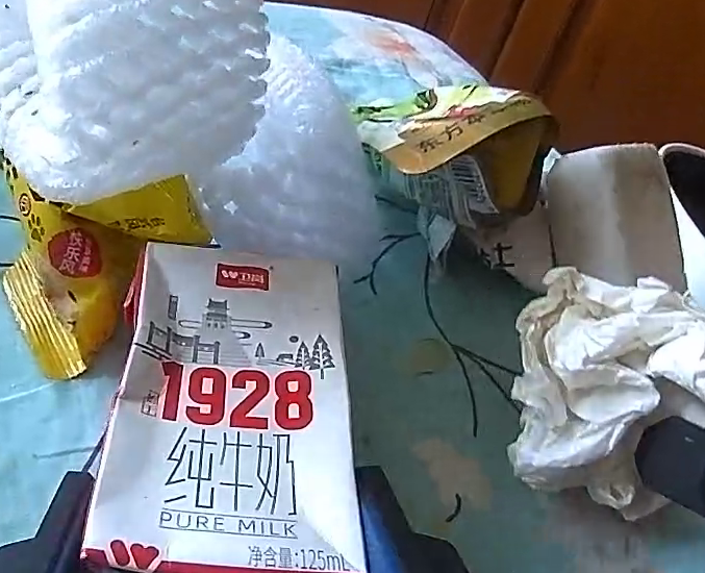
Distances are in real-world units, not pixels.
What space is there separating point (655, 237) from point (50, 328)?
0.19m

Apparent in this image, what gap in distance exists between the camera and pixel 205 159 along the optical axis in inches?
5.04

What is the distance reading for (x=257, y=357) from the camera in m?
0.13

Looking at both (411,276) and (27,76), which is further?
(411,276)

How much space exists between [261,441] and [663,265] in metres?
0.15

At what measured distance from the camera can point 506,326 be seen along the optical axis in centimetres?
22.2

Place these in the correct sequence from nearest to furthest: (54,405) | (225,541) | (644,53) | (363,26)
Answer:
(225,541)
(54,405)
(363,26)
(644,53)

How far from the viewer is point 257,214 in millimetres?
155

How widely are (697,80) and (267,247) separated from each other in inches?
28.64

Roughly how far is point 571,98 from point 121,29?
756 millimetres

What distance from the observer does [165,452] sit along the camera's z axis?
0.11 metres

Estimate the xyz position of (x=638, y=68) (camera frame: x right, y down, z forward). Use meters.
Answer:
(0.360, -0.264, 0.701)

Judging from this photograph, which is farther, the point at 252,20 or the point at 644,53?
the point at 644,53

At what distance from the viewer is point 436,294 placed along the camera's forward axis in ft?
0.73

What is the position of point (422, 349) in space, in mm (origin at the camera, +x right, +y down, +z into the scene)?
(22, 20, 202)

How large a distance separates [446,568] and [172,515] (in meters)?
0.05

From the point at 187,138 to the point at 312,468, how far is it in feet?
0.22

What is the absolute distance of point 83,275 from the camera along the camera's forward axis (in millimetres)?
148

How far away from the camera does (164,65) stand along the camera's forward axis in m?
0.11

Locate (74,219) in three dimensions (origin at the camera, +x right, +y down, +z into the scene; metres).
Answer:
(-0.066, -0.017, 0.143)

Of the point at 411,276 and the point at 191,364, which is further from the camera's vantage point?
the point at 411,276

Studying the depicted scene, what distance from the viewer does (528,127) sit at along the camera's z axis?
175 mm

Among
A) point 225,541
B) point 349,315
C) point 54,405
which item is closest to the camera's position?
point 225,541
